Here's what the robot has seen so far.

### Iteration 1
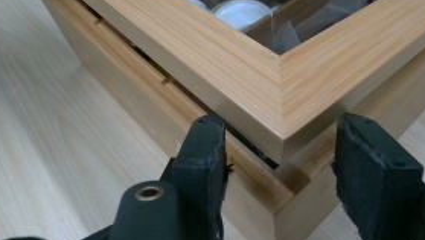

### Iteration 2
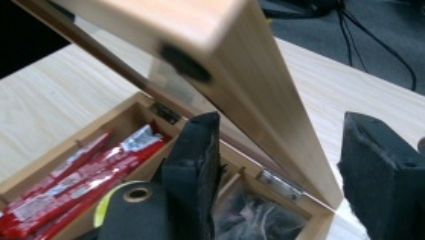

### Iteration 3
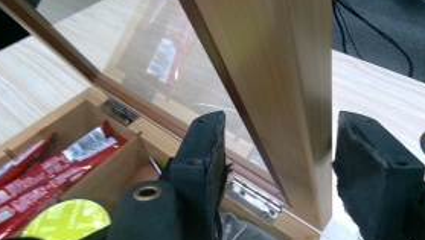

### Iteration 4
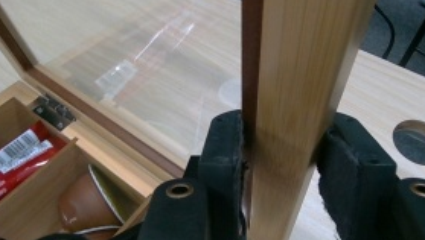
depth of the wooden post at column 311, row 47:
60 mm
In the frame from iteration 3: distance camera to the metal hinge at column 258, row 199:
207 mm
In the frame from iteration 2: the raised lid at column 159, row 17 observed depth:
54 mm
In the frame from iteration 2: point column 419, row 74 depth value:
1343 mm
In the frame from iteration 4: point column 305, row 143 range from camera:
78 mm
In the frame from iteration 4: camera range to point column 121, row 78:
363 mm
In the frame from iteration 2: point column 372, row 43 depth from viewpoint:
1532 mm
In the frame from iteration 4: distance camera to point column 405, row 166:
273 mm
